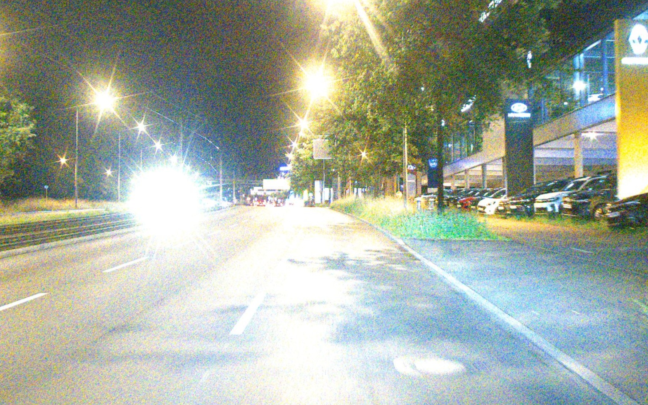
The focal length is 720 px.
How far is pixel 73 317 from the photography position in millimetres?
8932

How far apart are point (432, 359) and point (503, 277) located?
5.89 m

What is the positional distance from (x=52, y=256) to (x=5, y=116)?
45940mm

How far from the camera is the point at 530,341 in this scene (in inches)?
292

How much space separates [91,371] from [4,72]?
59.1 meters

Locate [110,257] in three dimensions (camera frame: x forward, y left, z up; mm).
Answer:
(16745, 4927, -1220)

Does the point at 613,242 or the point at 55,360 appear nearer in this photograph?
the point at 55,360

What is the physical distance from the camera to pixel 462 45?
21608 mm

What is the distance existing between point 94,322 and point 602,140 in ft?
142

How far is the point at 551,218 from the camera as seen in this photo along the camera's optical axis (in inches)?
1100

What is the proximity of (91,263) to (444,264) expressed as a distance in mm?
7478

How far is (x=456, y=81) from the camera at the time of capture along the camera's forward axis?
68.6ft

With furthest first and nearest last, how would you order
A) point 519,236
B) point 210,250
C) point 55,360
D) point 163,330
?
1. point 519,236
2. point 210,250
3. point 163,330
4. point 55,360

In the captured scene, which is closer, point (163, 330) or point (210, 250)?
point (163, 330)

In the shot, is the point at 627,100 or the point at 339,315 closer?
the point at 339,315

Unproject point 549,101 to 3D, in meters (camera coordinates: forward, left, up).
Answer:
(23.23, -7.38, 3.15)

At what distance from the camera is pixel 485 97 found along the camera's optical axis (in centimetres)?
2204

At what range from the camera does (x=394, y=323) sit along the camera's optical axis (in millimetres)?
8632

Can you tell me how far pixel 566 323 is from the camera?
8109mm

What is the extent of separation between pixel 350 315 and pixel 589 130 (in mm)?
32870

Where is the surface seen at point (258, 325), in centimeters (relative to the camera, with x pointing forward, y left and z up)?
(840, 77, -136)

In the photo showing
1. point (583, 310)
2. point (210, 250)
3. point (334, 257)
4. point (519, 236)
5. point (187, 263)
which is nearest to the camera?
point (583, 310)

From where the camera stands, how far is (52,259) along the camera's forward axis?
52.8ft
